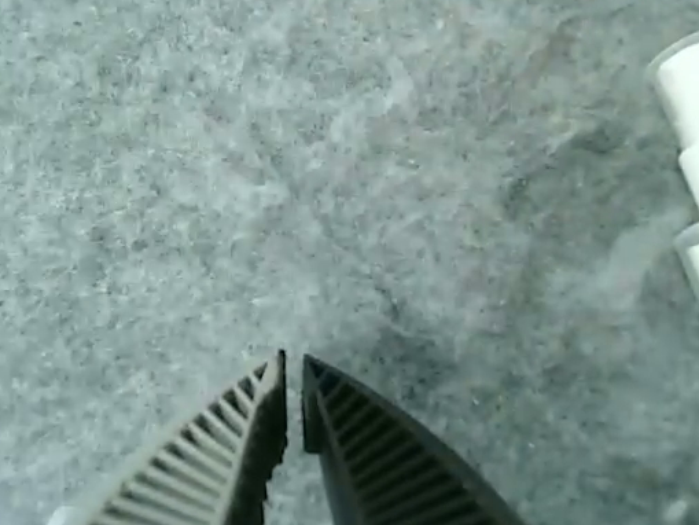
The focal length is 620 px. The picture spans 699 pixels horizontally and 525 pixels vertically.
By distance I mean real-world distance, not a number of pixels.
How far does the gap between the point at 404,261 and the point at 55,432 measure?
0.093 meters

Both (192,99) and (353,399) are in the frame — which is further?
(192,99)

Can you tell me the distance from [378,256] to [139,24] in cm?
9.2

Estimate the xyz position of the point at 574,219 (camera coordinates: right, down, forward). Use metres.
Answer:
(0.053, -0.010, 0.146)

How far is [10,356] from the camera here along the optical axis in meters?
0.153

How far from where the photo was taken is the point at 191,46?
16.8 cm

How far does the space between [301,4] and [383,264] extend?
74 millimetres

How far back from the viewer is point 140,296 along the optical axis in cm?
15.2

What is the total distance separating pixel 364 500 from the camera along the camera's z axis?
0.300 ft

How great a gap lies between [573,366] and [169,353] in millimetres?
94

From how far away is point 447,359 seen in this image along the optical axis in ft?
0.462

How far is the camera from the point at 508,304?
0.468ft

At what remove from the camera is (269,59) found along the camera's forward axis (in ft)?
0.539

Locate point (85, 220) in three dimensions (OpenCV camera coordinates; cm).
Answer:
(-6.7, -1.1, 15.9)

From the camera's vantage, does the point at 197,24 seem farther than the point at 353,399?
Yes

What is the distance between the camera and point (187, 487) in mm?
91

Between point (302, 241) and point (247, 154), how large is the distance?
2.7 cm

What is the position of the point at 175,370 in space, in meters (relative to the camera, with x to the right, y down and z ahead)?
(-0.042, 0.026, 0.147)

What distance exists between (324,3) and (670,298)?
113 millimetres

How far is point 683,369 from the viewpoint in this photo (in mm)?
136
